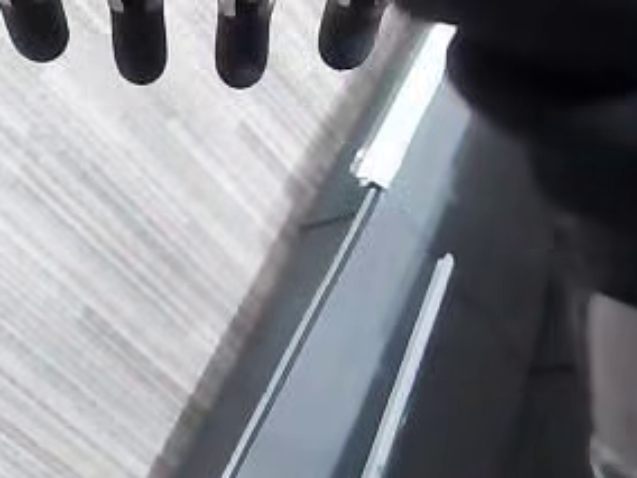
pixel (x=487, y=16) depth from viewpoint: 67 mm
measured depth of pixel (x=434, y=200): 782 mm
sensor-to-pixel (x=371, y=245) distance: 699 mm
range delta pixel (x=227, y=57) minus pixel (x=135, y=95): -516 mm
